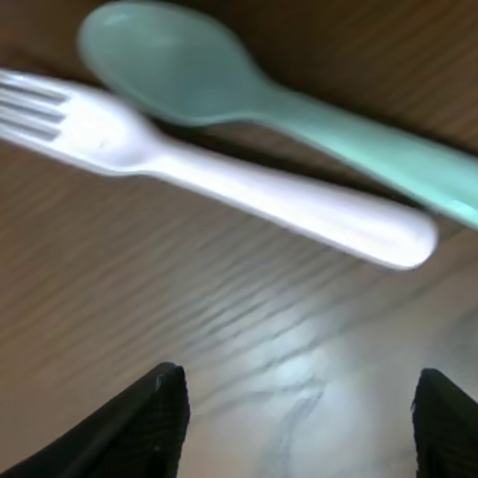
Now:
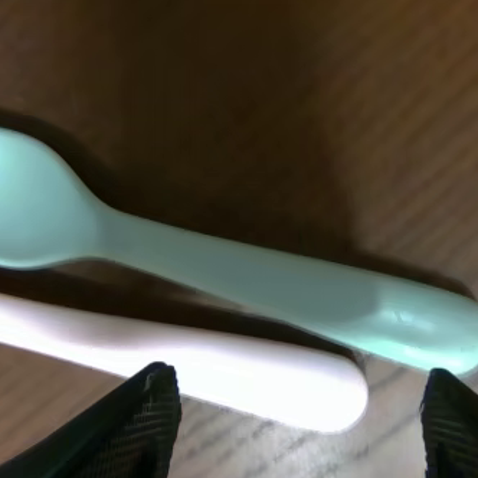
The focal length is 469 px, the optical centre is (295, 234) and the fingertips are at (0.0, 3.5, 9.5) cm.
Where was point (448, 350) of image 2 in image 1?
out of view
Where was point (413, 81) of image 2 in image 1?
out of view
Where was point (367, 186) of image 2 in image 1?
[455, 83]
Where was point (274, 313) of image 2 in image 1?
[376, 173]
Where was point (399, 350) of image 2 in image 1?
[464, 209]
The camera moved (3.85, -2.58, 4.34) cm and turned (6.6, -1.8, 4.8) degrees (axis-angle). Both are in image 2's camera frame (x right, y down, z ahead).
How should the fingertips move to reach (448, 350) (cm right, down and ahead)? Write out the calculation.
Match in image 1: out of view, so can't triangulate
Depth by eye: about 12.5 cm
Right of the camera = (x - centre x) * depth / focal length = (448 - 295) * 12.5 / 469 = 4.1 cm
Down from the camera = (y - centre y) * depth / focal length = (350 - 234) * 12.5 / 469 = 3.1 cm
From the fingertips = (right, down, depth) - fingertips = (4.1, 3.1, 12.5) - (0.0, 3.5, 9.5) = (4.1, -0.4, 3.0) cm
If I closed now, would that point be between the fingertips? no
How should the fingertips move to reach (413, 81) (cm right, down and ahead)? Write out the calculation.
Match in image 1: out of view, so can't triangulate
Depth by eye: about 11.8 cm
Right of the camera = (x - centre x) * depth / focal length = (413 - 295) * 11.8 / 469 = 3.0 cm
Down from the camera = (y - centre y) * depth / focal length = (81 - 234) * 11.8 / 469 = -3.8 cm
From the fingertips = (right, down, depth) - fingertips = (3.0, -3.8, 11.8) - (0.0, 3.5, 9.5) = (3.0, -7.3, 2.3) cm
If I closed now, would that point be between the fingertips? no
